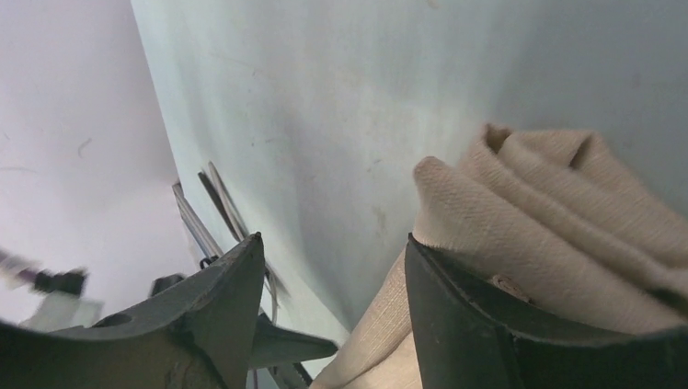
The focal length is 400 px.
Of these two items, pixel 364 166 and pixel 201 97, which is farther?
pixel 201 97

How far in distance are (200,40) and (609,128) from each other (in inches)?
12.51

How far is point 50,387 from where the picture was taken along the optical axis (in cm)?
4.2

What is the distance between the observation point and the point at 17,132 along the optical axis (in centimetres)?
55.9

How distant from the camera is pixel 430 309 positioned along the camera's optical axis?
11.0cm

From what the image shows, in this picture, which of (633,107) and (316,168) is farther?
(316,168)

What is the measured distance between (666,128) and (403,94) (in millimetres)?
86

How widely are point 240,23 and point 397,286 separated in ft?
0.643

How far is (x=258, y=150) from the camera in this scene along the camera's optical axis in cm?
30.6

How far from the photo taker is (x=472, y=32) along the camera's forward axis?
0.395 feet

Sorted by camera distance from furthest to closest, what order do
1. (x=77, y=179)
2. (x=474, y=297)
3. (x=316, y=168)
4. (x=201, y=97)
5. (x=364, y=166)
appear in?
1. (x=77, y=179)
2. (x=201, y=97)
3. (x=316, y=168)
4. (x=364, y=166)
5. (x=474, y=297)

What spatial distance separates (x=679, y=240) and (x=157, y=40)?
0.506 metres

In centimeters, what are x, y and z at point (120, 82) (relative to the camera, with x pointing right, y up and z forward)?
(-34.8, 17.4, 60.6)

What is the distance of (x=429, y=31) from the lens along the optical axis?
0.439 feet

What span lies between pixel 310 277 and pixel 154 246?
601 millimetres

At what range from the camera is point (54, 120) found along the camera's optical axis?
1.901 feet

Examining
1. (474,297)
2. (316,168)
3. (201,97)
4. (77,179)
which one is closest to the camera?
(474,297)

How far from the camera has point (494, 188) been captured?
4.27 inches

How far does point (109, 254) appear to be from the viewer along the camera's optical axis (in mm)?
739

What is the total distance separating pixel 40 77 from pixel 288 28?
52.8cm

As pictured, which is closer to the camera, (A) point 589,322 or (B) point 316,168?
(A) point 589,322

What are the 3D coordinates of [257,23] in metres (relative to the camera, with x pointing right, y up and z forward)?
(-0.052, 0.102, 0.235)

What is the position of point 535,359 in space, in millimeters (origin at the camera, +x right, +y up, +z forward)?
(26, -22, 53)
